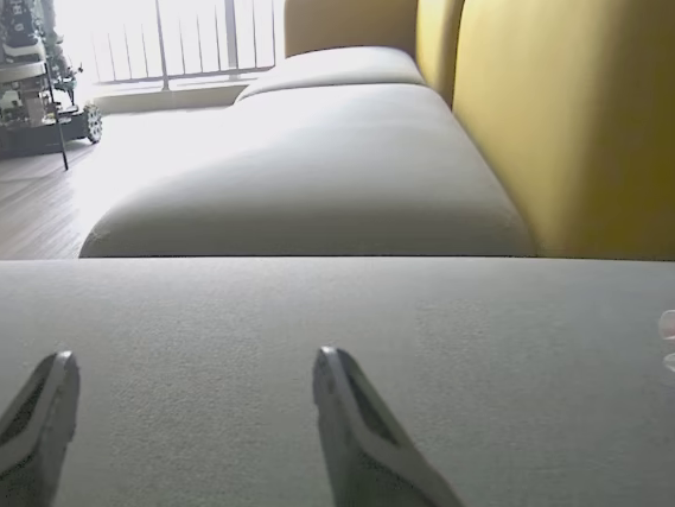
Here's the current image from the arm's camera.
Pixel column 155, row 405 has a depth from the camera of 31 centimeters.
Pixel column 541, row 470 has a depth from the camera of 29 centimeters.
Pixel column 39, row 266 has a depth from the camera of 51 centimeters.
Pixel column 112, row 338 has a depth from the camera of 38 centimeters.
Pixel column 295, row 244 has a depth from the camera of 72 centimeters.
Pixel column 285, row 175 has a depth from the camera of 84 centimeters.
